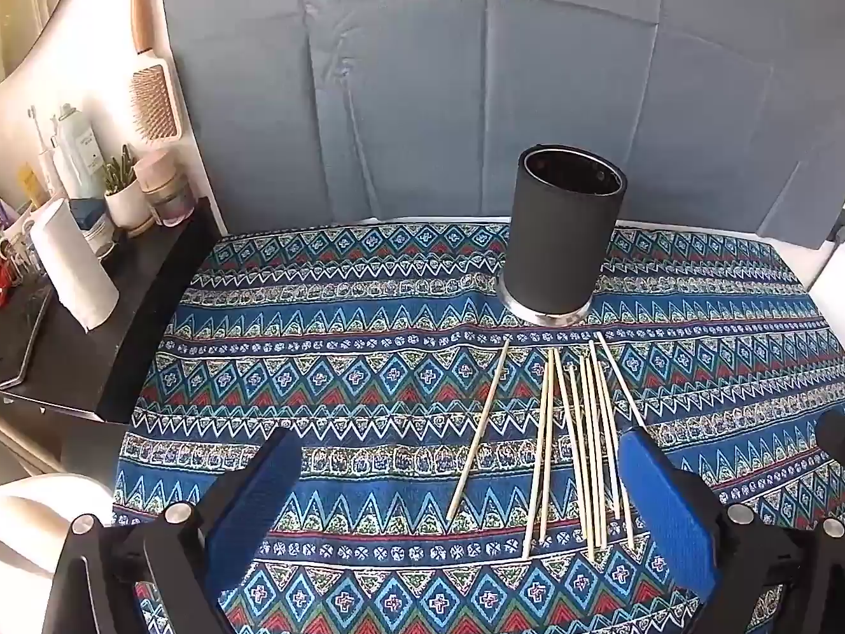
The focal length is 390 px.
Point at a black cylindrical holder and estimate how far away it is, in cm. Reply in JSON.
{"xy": [570, 195], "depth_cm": 31.6}
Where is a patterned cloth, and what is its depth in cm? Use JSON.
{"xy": [379, 614], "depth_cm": 23.2}
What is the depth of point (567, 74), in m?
0.38
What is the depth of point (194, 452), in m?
0.30
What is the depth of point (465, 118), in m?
0.43
